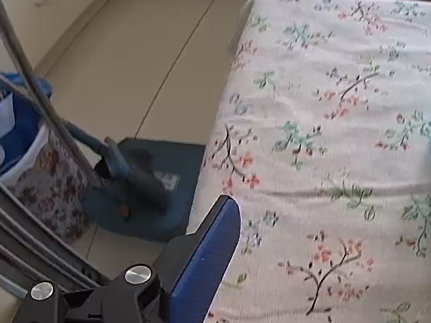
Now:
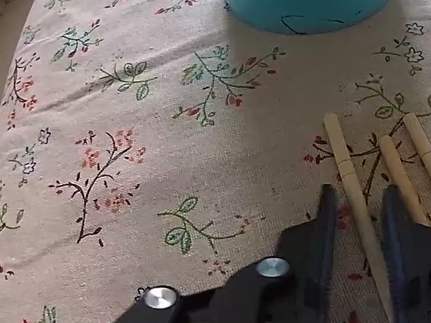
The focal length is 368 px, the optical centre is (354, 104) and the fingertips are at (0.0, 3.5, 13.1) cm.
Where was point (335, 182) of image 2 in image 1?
out of view
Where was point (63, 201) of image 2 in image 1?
[294, 280]
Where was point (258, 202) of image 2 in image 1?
out of view
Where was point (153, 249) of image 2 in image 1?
out of view
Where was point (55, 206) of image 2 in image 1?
[286, 282]
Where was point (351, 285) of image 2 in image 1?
out of view
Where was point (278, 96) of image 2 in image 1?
out of view
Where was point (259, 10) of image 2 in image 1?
out of view
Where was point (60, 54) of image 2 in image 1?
[283, 146]
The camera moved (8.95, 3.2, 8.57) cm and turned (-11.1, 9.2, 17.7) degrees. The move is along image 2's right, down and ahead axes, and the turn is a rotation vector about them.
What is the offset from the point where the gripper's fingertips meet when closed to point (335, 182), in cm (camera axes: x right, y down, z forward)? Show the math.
Match in image 1: out of view, so can't triangulate
Estimated depth ≈ 13.6 cm
Right of the camera = (x - centre x) * depth / focal length = (335 - 354) * 13.6 / 368 = -0.7 cm
Down from the camera = (y - centre y) * depth / focal length = (182 - 104) * 13.6 / 368 = 2.9 cm
From the fingertips = (right, down, depth) - fingertips = (-0.7, 2.9, 13.6) - (0.0, 3.5, 13.1) = (-0.7, -0.6, 0.5) cm
Would closing now pinch that exact spot? maybe
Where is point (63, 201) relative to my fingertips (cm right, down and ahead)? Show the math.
Match in image 1: (294, 280)
Lens distortion: too large to triangulate
Estimated depth ≈ 12.1 cm
Right of the camera ≈ -12.9 cm
Down from the camera ≈ 4.3 cm
From the fingertips = (right, down, depth) - fingertips = (-12.9, 4.3, 12.1) - (0.0, 3.5, 13.1) = (-12.9, 0.8, -1.0) cm
Would closing now pinch that exact spot? no
